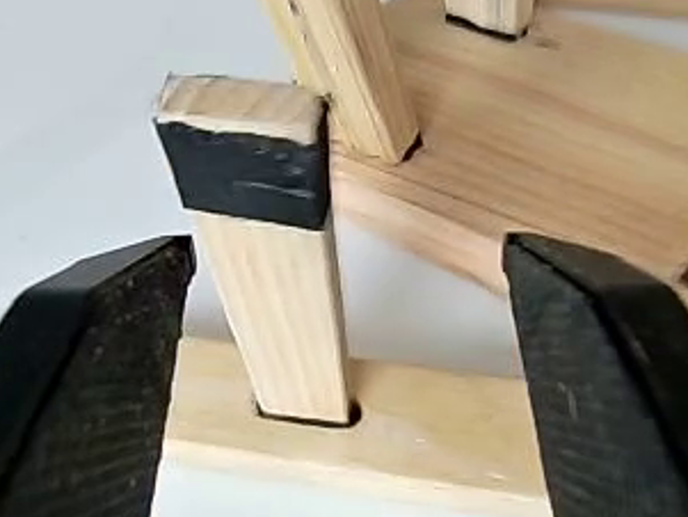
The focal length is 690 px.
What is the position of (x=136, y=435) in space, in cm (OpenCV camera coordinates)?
(-2.4, 2.0, 8.1)

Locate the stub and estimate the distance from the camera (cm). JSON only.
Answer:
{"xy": [257, 257], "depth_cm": 13.4}

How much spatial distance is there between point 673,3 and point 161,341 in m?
0.33

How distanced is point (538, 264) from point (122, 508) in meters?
0.06

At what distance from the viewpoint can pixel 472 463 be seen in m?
0.18

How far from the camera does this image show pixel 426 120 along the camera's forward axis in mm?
266

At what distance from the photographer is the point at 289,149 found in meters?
0.12

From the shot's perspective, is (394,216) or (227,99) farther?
(394,216)

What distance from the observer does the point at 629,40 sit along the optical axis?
0.29m

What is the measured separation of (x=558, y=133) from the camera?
0.26 metres

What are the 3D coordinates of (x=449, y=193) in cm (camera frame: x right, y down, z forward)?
(3.7, -2.3, 24.2)

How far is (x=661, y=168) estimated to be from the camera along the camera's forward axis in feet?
0.80

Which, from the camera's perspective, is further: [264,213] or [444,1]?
[444,1]

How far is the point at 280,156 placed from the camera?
11.7 centimetres

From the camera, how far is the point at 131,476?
0.08m

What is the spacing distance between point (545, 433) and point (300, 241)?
0.188 feet

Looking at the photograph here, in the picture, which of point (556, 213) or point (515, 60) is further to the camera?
point (515, 60)

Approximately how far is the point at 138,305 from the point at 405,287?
0.549 ft
